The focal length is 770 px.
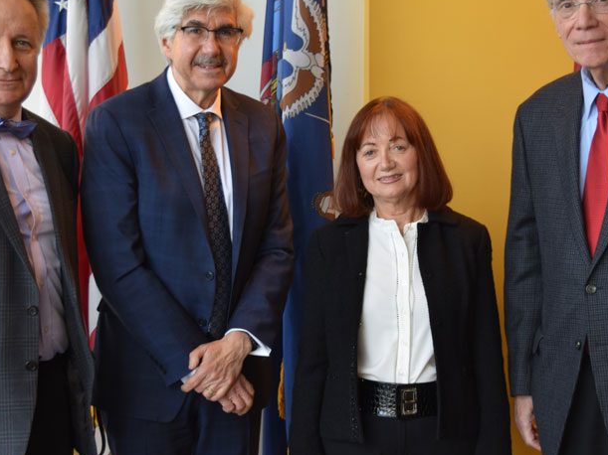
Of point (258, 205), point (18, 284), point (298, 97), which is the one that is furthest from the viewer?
point (298, 97)

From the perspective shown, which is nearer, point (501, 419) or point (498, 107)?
point (501, 419)

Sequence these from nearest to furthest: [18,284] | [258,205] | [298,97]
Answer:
[18,284], [258,205], [298,97]

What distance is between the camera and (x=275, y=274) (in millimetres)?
2034

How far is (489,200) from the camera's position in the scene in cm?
293

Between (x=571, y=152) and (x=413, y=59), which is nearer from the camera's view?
(x=571, y=152)

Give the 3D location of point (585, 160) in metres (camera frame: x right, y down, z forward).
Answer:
(0.68, -0.16, 1.86)

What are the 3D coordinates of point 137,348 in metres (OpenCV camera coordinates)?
(-0.42, 0.31, 1.94)

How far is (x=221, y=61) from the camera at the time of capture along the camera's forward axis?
6.53 feet

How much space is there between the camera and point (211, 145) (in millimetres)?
2027

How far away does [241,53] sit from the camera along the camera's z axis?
9.72 ft

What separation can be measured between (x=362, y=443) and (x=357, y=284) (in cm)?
39

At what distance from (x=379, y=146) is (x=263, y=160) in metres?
0.32

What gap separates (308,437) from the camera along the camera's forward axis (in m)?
1.97

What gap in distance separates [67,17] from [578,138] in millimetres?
1746

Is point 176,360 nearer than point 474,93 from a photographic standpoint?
Yes

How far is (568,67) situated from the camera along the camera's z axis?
9.59ft

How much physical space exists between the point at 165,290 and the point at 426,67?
59.9 inches

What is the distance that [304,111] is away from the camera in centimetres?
259

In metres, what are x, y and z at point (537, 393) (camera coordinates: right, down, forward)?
(0.58, 0.41, 1.91)

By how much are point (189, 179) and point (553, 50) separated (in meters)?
1.66

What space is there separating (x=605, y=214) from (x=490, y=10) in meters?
1.40

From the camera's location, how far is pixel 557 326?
72.7 inches
